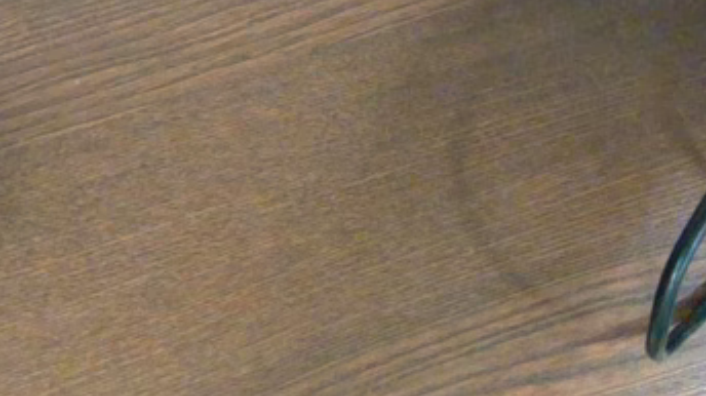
distance camera the spot at pixel 134,126
Answer: About 28.3 cm
distance camera the spot at pixel 200,144
Answer: About 28.3 cm
distance camera the spot at pixel 479,48
Answer: About 30.3 cm
distance camera the spot at pixel 323,181
Answer: About 28.3 cm
distance camera the spot at pixel 610,165
Answer: About 29.5 cm
distance camera the spot at pixel 456,378
Answer: About 26.8 cm
Estimate the distance from the camera to the spot at pixel 50,13.
Answer: About 29.3 cm
